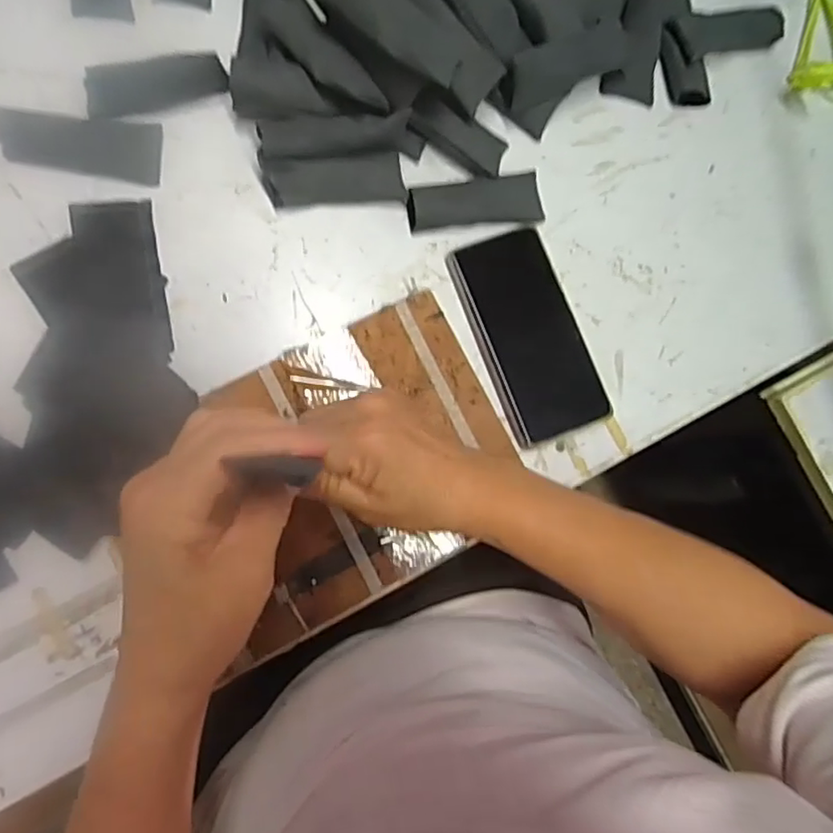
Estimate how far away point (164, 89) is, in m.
0.452
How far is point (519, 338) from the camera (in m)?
0.455
